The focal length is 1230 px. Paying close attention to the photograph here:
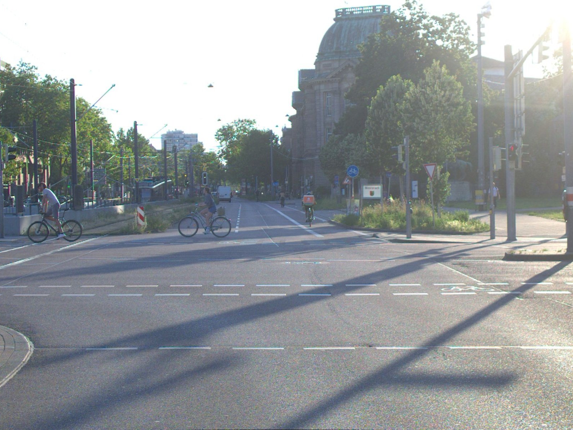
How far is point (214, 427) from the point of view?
8.04 meters

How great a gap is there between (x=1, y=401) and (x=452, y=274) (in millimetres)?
14320

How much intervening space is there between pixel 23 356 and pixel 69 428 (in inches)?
143

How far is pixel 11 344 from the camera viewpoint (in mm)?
12182

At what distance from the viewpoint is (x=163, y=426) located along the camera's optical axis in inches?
316

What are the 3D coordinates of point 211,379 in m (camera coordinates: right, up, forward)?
(-0.63, -1.36, 10.19)

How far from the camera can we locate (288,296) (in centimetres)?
1811

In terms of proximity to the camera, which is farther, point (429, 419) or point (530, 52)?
point (530, 52)

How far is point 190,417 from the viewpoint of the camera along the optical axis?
837cm

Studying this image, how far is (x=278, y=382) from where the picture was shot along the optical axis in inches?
390

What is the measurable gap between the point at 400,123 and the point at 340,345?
189 ft

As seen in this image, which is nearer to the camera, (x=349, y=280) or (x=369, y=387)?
(x=369, y=387)

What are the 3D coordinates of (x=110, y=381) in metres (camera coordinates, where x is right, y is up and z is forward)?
(-1.44, -1.35, 10.05)

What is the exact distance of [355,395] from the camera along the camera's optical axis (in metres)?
9.31

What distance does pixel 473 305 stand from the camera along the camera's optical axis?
54.1 feet

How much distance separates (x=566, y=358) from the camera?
11445mm

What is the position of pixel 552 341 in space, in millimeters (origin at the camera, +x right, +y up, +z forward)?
(2755, -1304, 12768)

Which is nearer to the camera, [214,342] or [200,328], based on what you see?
[214,342]

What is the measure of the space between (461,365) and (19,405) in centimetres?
404

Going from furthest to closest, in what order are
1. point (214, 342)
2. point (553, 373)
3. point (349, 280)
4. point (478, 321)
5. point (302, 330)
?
1. point (349, 280)
2. point (478, 321)
3. point (302, 330)
4. point (214, 342)
5. point (553, 373)

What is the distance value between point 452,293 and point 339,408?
9.98 metres

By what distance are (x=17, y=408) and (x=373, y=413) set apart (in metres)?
2.54

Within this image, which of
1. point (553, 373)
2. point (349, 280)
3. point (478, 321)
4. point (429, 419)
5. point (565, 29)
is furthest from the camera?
point (565, 29)
